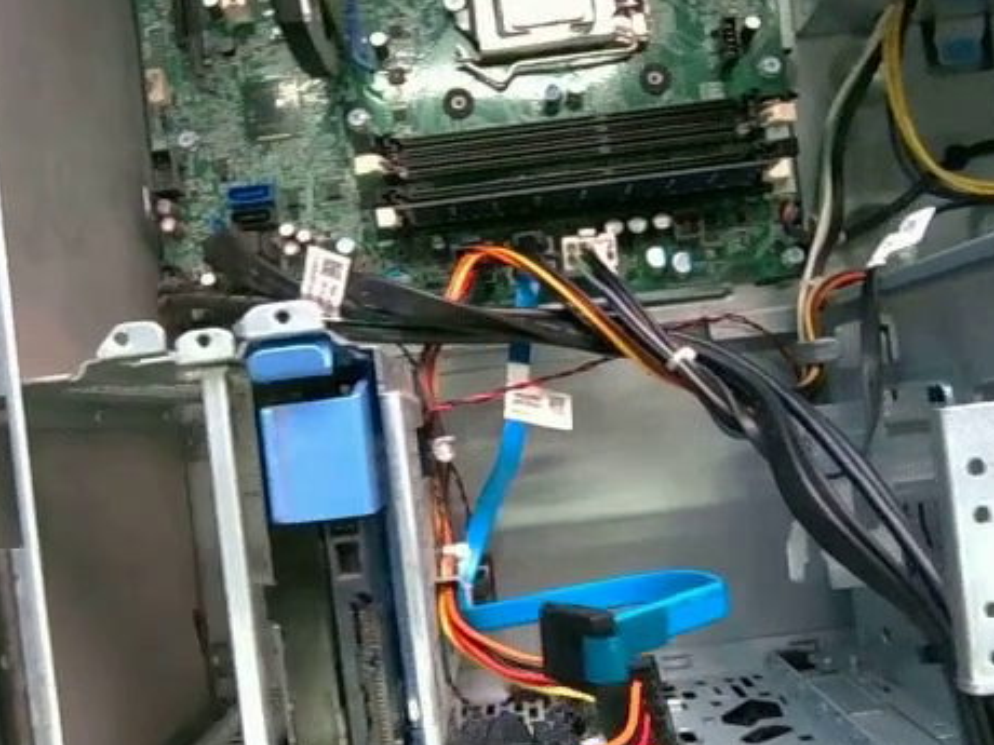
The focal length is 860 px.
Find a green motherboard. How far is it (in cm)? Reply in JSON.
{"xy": [558, 74], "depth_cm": 32.4}
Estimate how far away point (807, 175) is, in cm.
32.5
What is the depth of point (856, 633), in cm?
33.4
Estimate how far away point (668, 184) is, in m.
0.30
